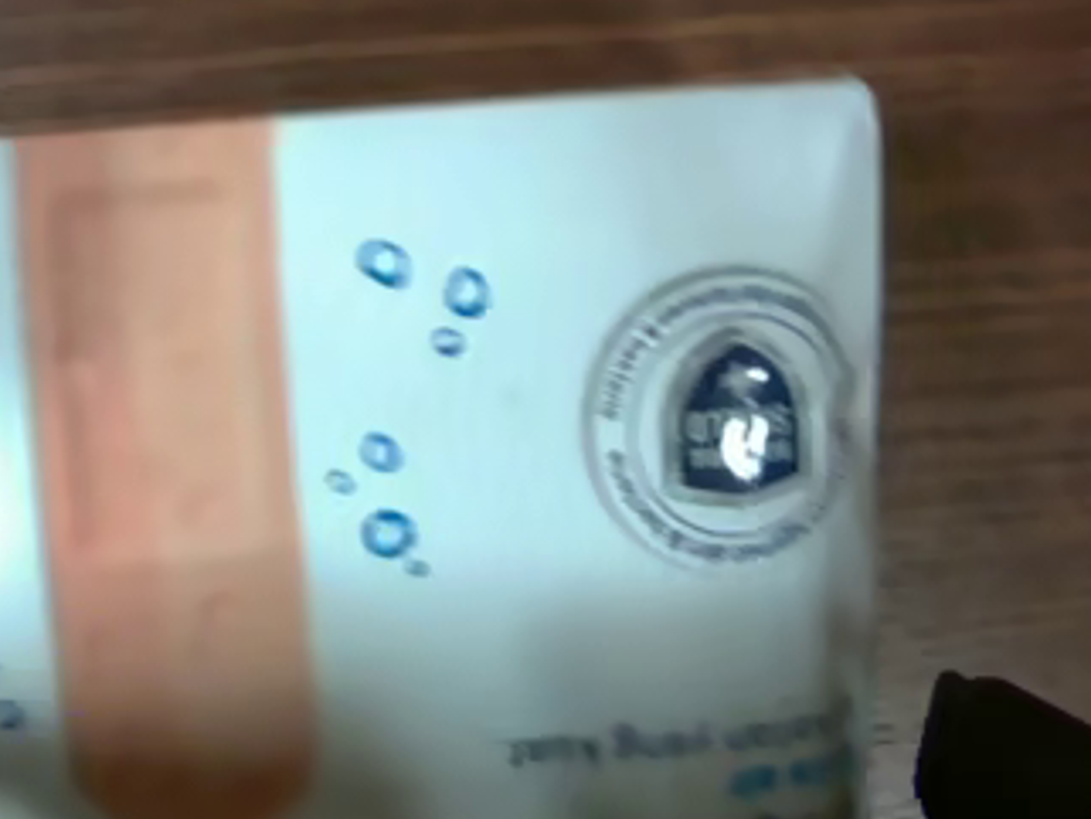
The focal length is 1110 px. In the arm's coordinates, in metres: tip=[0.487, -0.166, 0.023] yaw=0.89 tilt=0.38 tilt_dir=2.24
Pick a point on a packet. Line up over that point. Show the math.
Packet: at (368, 395)
Where the gripper would land: (419, 723)
Offset right in the image: about -0.005 m
Offset up in the image: about 0.030 m
Image right, in the arm's axes = (cos(yaw), sin(yaw)) = (cos(0.89), sin(0.89)) = (0.629, 0.777)
Image up, in the arm's axes = (-sin(yaw), cos(yaw)) = (-0.777, 0.629)
Move = offset right * image right + offset up * image up = -0.005 * (0.629, 0.777) + 0.030 * (-0.777, 0.629) = (-0.026, 0.015) m
Goal = tip + move = (0.487, -0.166) + (-0.026, 0.015) = (0.461, -0.151) m
Distance to move = sqrt((-0.026)^2 + 0.015^2) = 0.030 m
Lined up already (within 0.02 m)? 0.030 >= 0.02, so no
